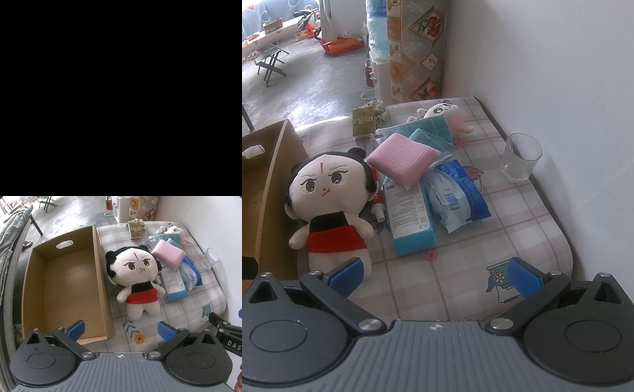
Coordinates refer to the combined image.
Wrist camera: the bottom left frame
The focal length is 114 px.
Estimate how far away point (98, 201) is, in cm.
122.9
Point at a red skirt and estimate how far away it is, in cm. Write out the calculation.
Position in the image: (142, 296)
Endpoints: (126, 301), (156, 294)
Apparent span = √((156 − 126)² + (301 − 294)²) = 31 px
Actual span ≈ 8.9 cm
Distance = focal length × actual span ÷ apparent span = 114 × 8.9 ÷ 31 = 32.7 cm
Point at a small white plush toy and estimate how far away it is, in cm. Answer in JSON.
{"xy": [174, 230], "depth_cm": 38.8}
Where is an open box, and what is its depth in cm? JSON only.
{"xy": [65, 280], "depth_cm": 40.2}
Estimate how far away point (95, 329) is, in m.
0.351
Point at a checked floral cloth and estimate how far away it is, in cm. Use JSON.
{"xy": [121, 331], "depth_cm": 34.3}
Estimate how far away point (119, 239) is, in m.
0.446
